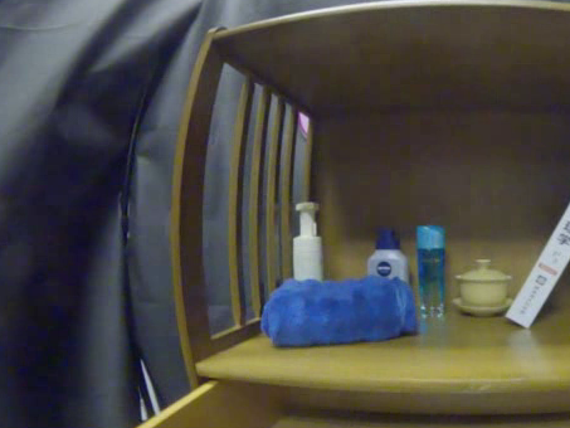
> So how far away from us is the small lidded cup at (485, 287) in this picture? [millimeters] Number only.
524
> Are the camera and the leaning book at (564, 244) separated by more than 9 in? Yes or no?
Yes.
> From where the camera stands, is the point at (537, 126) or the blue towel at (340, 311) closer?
blue towel at (340, 311)
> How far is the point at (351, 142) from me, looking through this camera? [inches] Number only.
29.7
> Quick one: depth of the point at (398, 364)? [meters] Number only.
0.355
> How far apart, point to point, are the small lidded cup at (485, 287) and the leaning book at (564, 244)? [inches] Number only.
5.7
